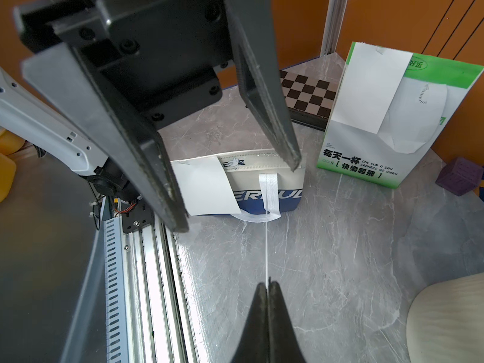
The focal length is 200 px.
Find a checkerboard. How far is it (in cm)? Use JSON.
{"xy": [308, 90], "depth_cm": 62.9}
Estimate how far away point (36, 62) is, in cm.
7.3
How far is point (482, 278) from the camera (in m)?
0.28
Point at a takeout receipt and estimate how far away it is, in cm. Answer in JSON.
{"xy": [207, 186], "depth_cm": 28.8}
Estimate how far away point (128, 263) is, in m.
0.45
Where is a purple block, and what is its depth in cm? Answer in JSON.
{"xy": [458, 175], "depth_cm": 46.2}
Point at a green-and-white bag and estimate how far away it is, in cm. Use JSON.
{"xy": [391, 150], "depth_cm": 42.4}
